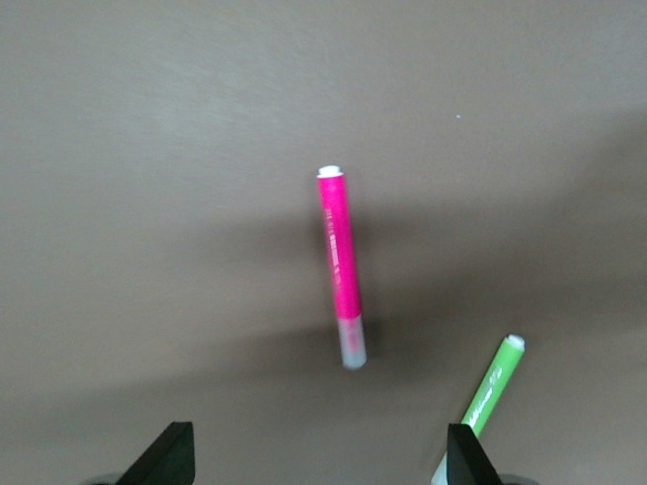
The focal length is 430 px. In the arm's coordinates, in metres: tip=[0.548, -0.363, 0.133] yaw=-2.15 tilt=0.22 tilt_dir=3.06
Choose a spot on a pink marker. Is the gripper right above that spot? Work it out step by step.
Pink marker: at (340, 265)
Going straight down, the gripper lands at: (313, 311)
Error right in the image ≈ 0.019 m
Error up in the image ≈ 0.033 m
Image right, in the arm's axes = (cos(yaw), sin(yaw)) = (cos(-2.15), sin(-2.15)) = (-0.547, -0.837)
Image up, in the arm's axes = (-sin(yaw), cos(yaw)) = (0.837, -0.547)
Move = error right × image right + error up × image up = 0.019 × (-0.547, -0.837) + 0.033 × (0.837, -0.547) = (0.017, -0.034) m
New position = tip + move = (0.548, -0.363) + (0.017, -0.034) = (0.565, -0.397) m
Length of the move = √(0.017² + (-0.034)²) = 0.038 m
Lined up (within 0.02 m)? 0.038 ≥ 0.02, so no
